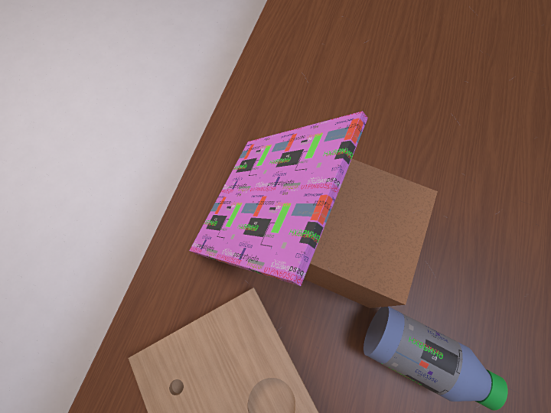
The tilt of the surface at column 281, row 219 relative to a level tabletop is 47 deg.
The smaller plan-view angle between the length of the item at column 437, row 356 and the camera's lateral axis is 27 deg.
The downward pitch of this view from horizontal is 70 deg.
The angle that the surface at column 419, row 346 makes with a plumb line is 86 deg.
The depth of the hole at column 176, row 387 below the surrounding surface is 1 cm.
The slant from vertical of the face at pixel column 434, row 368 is 70 deg.
